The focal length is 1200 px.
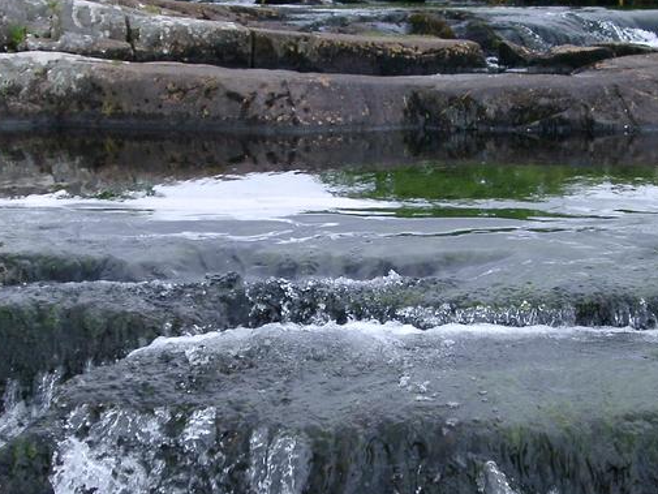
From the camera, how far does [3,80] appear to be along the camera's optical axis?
10.6 meters

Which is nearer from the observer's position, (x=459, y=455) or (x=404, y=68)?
(x=459, y=455)

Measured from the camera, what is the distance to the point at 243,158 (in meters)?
9.06

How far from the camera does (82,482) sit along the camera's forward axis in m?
4.02

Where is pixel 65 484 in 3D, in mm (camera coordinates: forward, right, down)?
(4022, -883, 796)

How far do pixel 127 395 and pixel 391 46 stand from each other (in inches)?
316

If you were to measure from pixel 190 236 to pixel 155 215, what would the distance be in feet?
2.24

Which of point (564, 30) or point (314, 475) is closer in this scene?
point (314, 475)

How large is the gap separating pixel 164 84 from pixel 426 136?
2306mm

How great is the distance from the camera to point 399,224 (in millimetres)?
6521

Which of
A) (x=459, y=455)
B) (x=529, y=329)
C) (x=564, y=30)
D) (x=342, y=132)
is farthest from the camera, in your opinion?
(x=564, y=30)

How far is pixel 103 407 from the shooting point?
4.20 metres

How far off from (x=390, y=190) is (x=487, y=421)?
3817 mm

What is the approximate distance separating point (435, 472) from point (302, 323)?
160cm

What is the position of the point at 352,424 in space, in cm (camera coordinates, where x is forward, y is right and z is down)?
(395, 8, 59)

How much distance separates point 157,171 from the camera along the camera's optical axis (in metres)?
8.56

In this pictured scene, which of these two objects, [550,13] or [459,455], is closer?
[459,455]

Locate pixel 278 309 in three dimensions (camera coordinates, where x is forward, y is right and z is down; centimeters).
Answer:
(532, -23, 28)

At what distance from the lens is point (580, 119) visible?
33.6 ft

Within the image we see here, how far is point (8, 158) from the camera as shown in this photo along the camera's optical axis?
361 inches

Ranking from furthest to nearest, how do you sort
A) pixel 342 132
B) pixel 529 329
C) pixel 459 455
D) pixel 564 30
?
pixel 564 30 → pixel 342 132 → pixel 529 329 → pixel 459 455

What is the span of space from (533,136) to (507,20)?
5.20 metres

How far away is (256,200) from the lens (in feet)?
24.2
